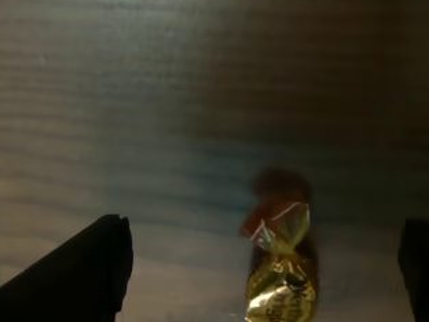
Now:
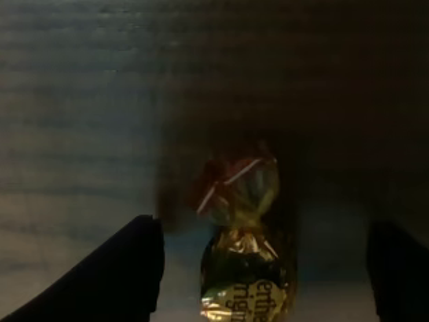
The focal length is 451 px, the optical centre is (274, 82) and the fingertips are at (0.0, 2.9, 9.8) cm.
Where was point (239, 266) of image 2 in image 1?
[279, 283]
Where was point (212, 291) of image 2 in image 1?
[256, 301]
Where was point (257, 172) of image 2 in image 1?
[295, 212]
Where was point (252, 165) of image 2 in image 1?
[292, 207]
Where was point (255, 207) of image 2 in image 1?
[292, 238]
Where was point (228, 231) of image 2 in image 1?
[270, 256]
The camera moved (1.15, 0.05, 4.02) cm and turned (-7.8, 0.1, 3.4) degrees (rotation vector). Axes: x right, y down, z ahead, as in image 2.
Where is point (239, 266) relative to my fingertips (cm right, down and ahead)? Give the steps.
Match in image 1: (279, 283)
Lens distortion: small
Corrected for the turn = (279, 283) rotated by (7.8, -0.1, -3.4) degrees = (288, 213)
Disparity in y = 213 - 266 = -53 px
Pixels from centre = 213 - 82 = 131 px
Depth = (focal length * move down - pixels from centre * move ahead) / disparity = (451 * 0.05 - 131 * 4.02) / (-53) = (22.55 - 526.62) / (-53) = -504.07 / (-53) = 9.5 cm
Right of the camera = (x - centre x) * depth / focal length = (239 - 274) * 9.5 / 451 = -0.7 cm
Down from the camera = (y - centre y) * depth / focal length = (266 - 82) * 9.5 / 451 = 3.9 cm
From the fingertips = (right, down, depth) - fingertips = (-0.7, 3.9, 9.5) - (0.0, 2.9, 9.8) = (-0.7, 1.0, -0.3) cm
Would the fingertips close on that exact spot? yes
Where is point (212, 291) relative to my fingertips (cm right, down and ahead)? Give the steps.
Match in image 1: (256, 301)
Lens distortion: small
Corrected for the turn = (256, 301) rotated by (7.8, -0.1, -3.4) degrees = (267, 230)
Disparity in y = 230 - 291 = -61 px
Pixels from centre = 230 - 82 = 148 px
Depth = (focal length * move down - pixels from centre * move ahead) / disparity = (451 * 0.05 - 148 * 4.02) / (-61) = (22.55 - 594.96) / (-61) = -572.41 / (-61) = 9.4 cm
Right of the camera = (x - centre x) * depth / focal length = (212 - 274) * 9.4 / 451 = -1.3 cm
Down from the camera = (y - centre y) * depth / focal length = (291 - 82) * 9.4 / 451 = 4.4 cm
From the fingertips = (right, down, depth) - fingertips = (-1.3, 4.4, 9.4) - (0.0, 2.9, 9.8) = (-1.3, 1.5, -0.4) cm
Would the fingertips close on that exact spot? yes
